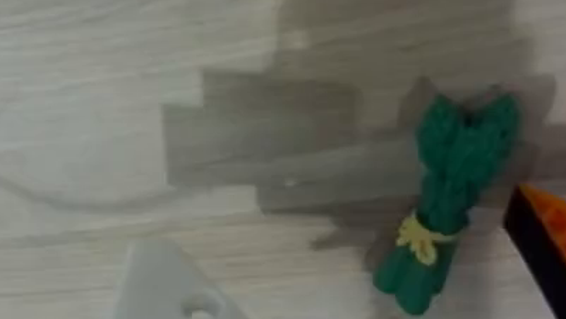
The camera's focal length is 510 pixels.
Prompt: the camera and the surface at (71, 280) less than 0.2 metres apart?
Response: no

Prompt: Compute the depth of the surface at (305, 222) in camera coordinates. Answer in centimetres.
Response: 22.6 centimetres

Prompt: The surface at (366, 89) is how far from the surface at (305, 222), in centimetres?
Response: 6.8 centimetres

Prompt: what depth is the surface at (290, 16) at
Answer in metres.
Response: 0.173 metres

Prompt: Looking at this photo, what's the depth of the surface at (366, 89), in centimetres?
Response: 18.9 centimetres

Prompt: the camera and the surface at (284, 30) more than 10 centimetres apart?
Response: yes

